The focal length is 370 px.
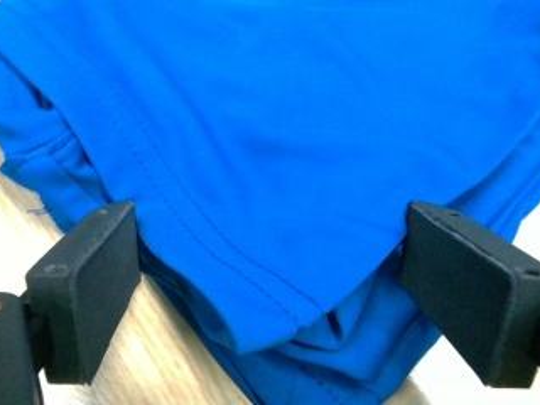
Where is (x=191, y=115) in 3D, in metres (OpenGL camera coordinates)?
(-0.025, 0.027, -0.112)

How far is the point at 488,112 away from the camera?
0.440 ft

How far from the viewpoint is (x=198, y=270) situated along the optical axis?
3.39 inches

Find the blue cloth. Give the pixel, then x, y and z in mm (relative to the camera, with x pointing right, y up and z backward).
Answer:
(286, 142), at (5, 18, -113)

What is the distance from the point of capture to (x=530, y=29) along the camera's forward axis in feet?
0.523

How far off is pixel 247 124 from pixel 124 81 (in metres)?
0.041

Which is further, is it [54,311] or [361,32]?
[361,32]

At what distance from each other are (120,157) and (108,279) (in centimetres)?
3.8

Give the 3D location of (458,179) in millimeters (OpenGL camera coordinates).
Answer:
(54, 7, -111)

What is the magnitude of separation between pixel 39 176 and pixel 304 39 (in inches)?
4.13

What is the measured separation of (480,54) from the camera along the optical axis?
6.00 inches

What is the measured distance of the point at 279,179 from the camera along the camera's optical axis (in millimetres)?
105

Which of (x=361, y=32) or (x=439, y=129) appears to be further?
(x=361, y=32)

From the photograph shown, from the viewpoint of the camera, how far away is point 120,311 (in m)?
0.077

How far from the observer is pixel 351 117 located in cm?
12.5

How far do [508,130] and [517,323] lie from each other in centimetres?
8.2

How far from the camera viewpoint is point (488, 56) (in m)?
0.152

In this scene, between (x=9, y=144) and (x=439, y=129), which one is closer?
(x=9, y=144)
